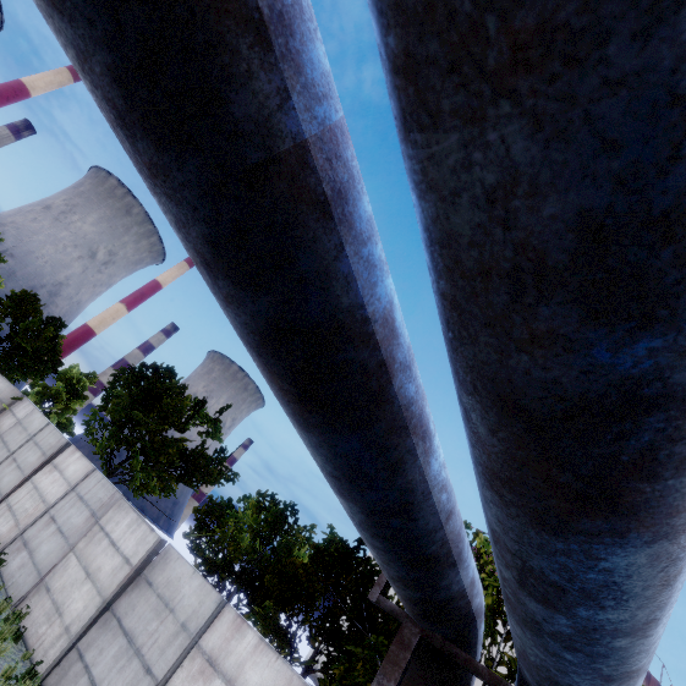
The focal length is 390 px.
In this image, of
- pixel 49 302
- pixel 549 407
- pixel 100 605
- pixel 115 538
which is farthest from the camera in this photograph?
pixel 49 302

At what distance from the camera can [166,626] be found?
8.79m

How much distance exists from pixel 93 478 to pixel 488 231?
17080 mm

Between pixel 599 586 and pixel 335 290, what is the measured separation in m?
1.04

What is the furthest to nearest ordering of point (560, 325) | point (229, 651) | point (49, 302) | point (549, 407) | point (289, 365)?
point (49, 302), point (229, 651), point (289, 365), point (549, 407), point (560, 325)

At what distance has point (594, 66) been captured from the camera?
1.26 ft

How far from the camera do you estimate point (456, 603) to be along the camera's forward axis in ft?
7.70

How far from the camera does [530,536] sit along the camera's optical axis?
1009 millimetres

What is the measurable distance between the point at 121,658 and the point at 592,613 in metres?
11.3

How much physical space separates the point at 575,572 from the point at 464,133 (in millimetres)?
1089

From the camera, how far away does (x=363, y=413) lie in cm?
137

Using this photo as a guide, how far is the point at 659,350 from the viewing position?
551 mm

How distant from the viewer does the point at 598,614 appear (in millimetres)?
1106

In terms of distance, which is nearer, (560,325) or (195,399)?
(560,325)

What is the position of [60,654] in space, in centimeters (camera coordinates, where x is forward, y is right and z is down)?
(899, -671, 741)

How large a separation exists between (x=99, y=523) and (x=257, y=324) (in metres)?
14.1

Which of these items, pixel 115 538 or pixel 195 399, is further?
pixel 195 399

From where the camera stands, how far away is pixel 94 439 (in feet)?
63.6

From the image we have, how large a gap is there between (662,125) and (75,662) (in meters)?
13.1

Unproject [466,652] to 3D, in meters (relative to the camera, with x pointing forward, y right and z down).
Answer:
(2.70, 0.87, 2.18)

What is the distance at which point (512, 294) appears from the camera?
58 centimetres

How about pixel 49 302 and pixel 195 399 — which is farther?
pixel 49 302

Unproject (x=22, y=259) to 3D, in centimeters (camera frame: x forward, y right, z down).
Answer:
(7254, -5953, -1535)
